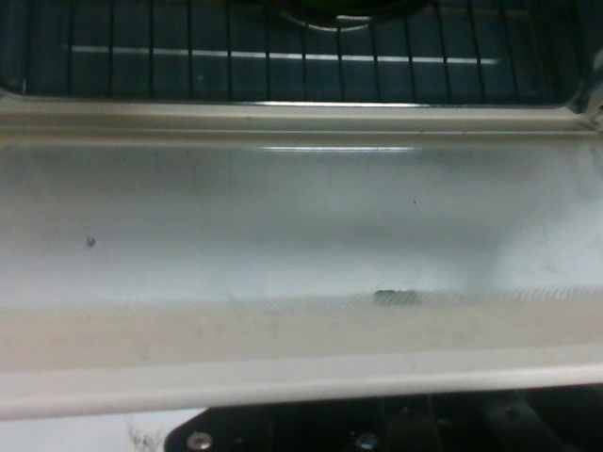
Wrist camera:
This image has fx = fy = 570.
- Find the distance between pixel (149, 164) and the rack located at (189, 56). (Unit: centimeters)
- roughly 7.6 centimeters
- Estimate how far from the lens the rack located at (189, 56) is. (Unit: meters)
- It's roughly 0.381 meters from the lens.
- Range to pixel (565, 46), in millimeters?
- That's 390 millimeters.
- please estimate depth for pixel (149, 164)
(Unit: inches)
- I'd estimate 14.9 inches.
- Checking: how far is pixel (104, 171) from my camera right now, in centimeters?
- 37.3 centimeters.
